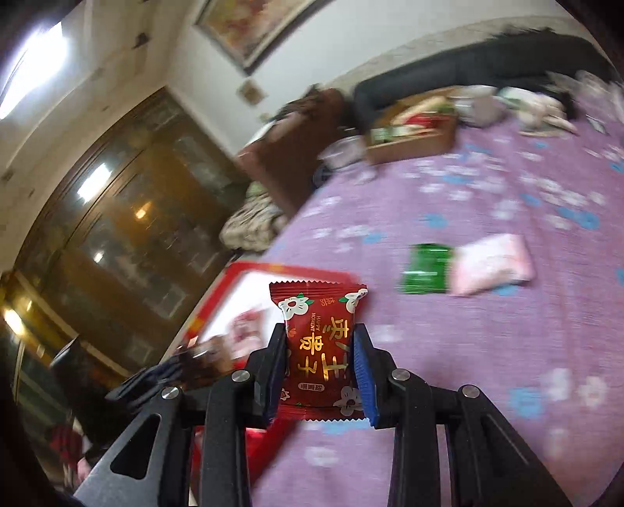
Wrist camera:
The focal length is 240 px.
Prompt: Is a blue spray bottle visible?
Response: No.

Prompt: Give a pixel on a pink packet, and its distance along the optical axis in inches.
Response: (493,263), 6 inches

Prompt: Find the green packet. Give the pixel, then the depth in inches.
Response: (427,269), 8 inches

